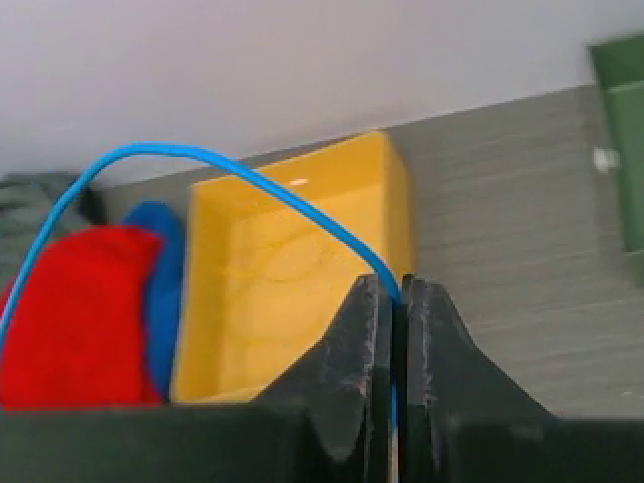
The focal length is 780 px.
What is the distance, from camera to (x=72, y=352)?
657mm

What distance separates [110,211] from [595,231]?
499 mm

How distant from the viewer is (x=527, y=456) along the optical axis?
3.3cm

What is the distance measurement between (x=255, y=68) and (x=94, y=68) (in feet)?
0.457

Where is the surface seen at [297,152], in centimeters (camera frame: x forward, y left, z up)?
(75.4, 2.2, 8.6)

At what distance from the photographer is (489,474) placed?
3.3 cm

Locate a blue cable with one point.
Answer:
(156, 148)

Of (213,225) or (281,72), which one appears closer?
(281,72)

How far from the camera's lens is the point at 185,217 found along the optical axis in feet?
2.559

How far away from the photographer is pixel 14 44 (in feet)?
2.184

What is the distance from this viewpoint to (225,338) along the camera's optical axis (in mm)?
683

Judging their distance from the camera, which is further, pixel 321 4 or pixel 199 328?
pixel 199 328

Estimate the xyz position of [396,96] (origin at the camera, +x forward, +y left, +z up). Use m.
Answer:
(0.674, -0.066, 0.127)

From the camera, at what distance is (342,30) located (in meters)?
0.607

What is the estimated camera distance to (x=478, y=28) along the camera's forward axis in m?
0.589

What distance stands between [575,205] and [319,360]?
0.527m

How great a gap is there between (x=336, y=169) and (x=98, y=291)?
22.2 centimetres

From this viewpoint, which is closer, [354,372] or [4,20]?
[354,372]
